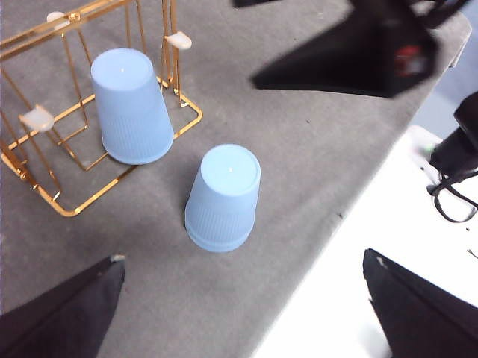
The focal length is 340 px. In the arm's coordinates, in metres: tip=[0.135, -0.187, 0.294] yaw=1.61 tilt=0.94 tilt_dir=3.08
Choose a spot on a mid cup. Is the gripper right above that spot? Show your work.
Mid cup: at (131, 104)
Spot straight below the gripper: (212, 352)
Gap right in the image ≈ -0.093 m
Gap up in the image ≈ 0.198 m
Image right, in the arm's axes = (cos(yaw), sin(yaw)) = (cos(1.61), sin(1.61)) = (-0.039, 0.999)
Image up, in the arm's axes = (-sin(yaw), cos(yaw)) = (-0.999, -0.039)
Move = gap right · image right + gap up · image up = -0.093 · (-0.039, 0.999) + 0.198 · (-0.999, -0.039) = (-0.194, -0.101) m
Target = tip + move = (0.135, -0.187) + (-0.194, -0.101) = (-0.059, -0.288) m
Length of the move = √((-0.194)² + (-0.101)²) = 0.219 m
Lined up (within 0.02 m)? 0.219 ≥ 0.02, so no
